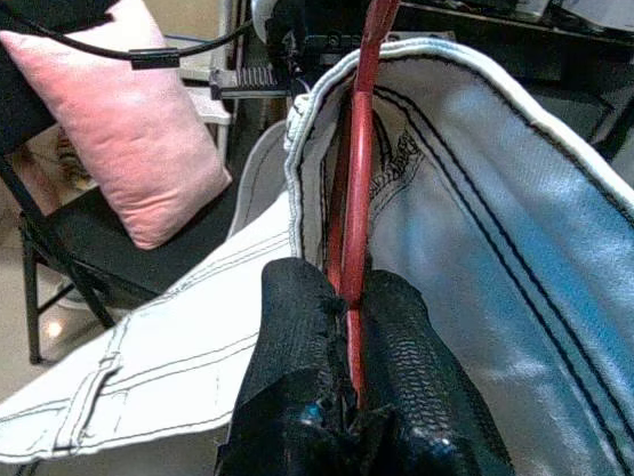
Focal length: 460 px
From where the picture was taken, the pink cushion at pixel [118, 110] is about 0.750 m away.
From the viewpoint of this photo, pixel [504, 223] is 0.091 m away.
The range from the camera to pixel [490, 188] is 0.091 m.
